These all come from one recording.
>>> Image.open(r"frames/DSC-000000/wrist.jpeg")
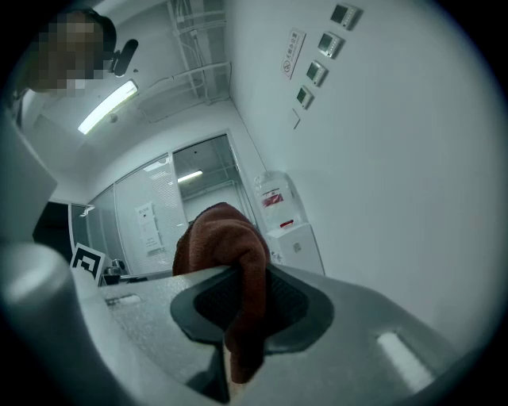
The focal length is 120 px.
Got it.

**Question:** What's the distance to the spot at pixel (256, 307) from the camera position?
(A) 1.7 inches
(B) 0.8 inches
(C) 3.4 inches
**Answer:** (C)

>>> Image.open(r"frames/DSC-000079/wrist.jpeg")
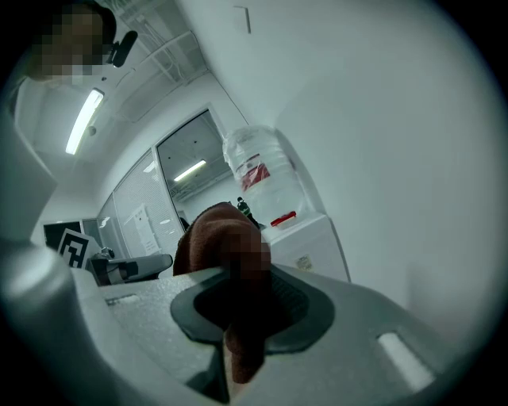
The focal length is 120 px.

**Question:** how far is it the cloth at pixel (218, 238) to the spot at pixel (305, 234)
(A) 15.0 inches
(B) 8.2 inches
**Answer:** (A)

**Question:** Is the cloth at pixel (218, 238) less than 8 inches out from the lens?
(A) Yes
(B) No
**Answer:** (A)

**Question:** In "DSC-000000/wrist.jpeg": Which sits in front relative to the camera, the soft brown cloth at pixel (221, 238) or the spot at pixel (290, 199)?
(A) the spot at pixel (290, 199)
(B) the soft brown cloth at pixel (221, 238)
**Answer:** (B)

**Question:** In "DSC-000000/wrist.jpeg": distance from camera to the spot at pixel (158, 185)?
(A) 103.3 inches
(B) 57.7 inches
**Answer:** (B)

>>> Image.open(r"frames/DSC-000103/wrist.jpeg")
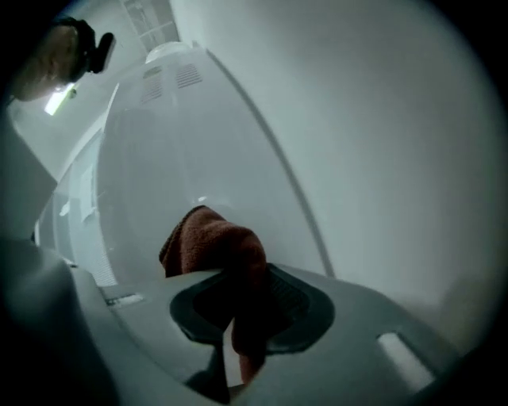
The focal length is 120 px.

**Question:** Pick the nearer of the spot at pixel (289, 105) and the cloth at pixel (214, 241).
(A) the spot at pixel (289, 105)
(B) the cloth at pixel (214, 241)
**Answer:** (B)

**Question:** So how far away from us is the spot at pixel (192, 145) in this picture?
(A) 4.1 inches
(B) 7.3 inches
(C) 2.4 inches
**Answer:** (B)

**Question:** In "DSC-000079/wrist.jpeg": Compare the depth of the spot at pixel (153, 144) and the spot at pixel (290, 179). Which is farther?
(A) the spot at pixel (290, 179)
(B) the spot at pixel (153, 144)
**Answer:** (B)

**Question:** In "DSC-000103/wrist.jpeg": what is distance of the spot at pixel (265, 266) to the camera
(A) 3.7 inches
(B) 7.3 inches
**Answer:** (A)

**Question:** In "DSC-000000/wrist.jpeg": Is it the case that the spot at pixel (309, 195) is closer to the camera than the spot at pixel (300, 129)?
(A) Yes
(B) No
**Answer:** (B)

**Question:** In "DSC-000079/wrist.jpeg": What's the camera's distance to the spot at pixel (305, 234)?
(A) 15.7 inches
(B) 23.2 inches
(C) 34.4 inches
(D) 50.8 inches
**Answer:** (A)

